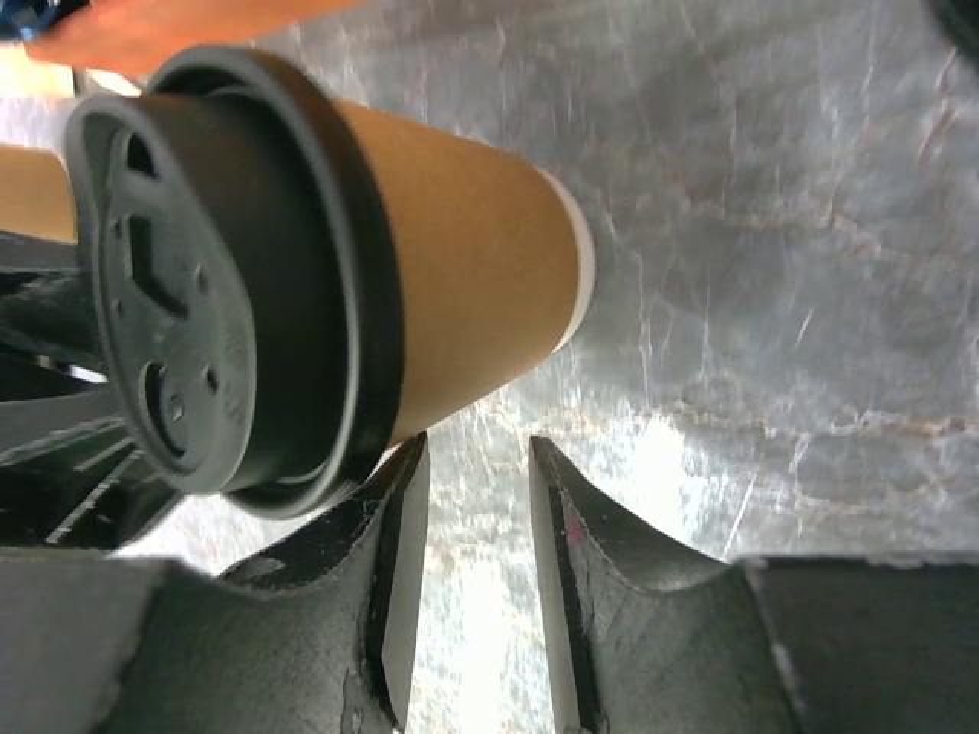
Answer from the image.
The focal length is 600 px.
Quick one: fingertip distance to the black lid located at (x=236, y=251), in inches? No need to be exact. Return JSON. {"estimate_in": 3}
